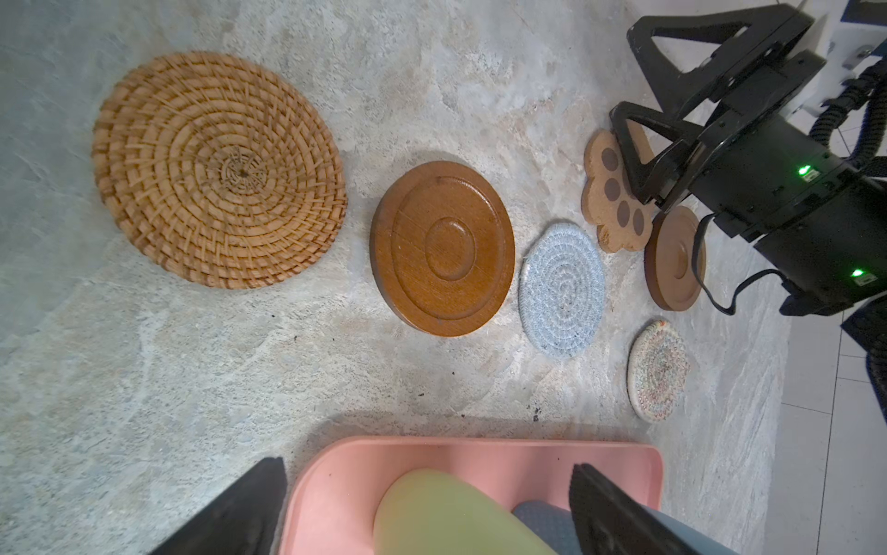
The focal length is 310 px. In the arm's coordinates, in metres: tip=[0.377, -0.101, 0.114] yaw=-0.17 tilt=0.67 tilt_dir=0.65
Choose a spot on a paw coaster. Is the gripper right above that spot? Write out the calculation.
Paw coaster: at (606, 193)
Going straight down, the gripper lands at: (341, 385)
Gap right in the image ≈ 0.246 m
Gap up in the image ≈ 0.143 m
Image right, in the arm's axes = (cos(yaw), sin(yaw)) = (cos(-0.17), sin(-0.17)) = (0.986, -0.169)
Image up, in the arm's axes = (-sin(yaw), cos(yaw)) = (0.169, 0.986)
Move = gap right × image right + gap up × image up = 0.246 × (0.986, -0.169) + 0.143 × (0.169, 0.986) = (0.267, 0.099) m
Goal = tip + move = (0.377, -0.101) + (0.267, 0.099) = (0.644, -0.002) m
Length of the move = √(0.267² + 0.099²) = 0.285 m
Lined up (within 0.02 m)? 0.285 ≥ 0.02, so no
